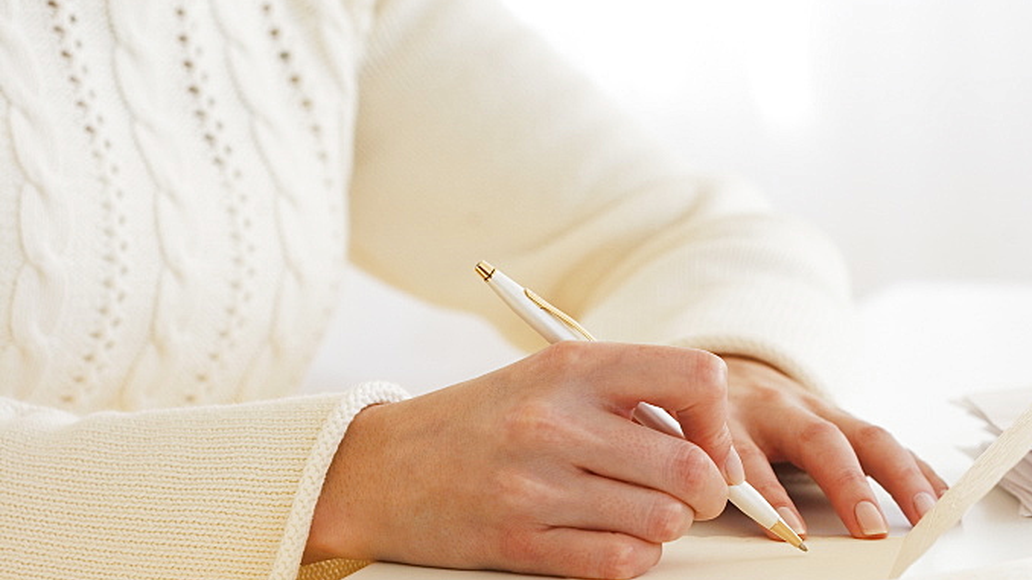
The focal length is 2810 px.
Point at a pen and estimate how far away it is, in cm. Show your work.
Position in the image: (643, 413)
Edges: (478, 261), (804, 550)
Size in pixels = √((804 - 478)² + (550 - 261)²) = 436 px
Physical size ≈ 13.6 cm
Depth = focal length × physical size / size in pixels = 2810 × 13.6 / 436 = 87.7 cm
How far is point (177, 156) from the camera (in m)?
1.153
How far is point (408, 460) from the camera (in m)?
0.825
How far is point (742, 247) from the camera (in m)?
1.202
